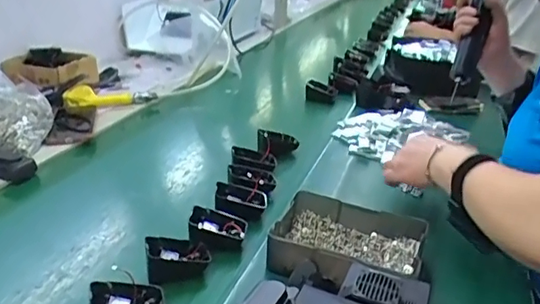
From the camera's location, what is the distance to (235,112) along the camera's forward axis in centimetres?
133.2

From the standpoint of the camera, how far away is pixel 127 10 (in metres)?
1.504

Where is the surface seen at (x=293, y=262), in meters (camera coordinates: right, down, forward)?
(0.025, 0.117, 0.543)

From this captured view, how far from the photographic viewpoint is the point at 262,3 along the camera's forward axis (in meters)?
1.905

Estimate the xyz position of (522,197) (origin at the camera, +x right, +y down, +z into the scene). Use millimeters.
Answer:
(247, 45, 502)

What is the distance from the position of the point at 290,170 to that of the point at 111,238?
0.336 meters

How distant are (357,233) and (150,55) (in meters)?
0.964

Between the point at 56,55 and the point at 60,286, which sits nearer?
the point at 60,286

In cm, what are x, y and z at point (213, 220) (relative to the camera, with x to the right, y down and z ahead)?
(-6.9, 8.4, 62.8)

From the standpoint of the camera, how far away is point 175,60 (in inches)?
52.85

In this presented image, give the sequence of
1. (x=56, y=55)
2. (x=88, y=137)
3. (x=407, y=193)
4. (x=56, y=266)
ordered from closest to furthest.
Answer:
(x=56, y=266) < (x=407, y=193) < (x=88, y=137) < (x=56, y=55)

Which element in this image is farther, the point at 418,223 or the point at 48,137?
the point at 48,137

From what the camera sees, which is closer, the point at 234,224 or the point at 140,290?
the point at 140,290

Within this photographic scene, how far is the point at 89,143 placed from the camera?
2.969 feet

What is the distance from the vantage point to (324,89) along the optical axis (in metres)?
1.165

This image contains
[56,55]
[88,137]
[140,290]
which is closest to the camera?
[140,290]

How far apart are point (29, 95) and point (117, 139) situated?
30.1cm

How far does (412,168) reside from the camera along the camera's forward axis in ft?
2.142

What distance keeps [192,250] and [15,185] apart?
0.359 meters

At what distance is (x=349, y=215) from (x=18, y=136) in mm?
559

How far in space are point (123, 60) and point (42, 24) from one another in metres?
0.231

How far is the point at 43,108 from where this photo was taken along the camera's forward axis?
890 millimetres

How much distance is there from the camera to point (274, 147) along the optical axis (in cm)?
82.9
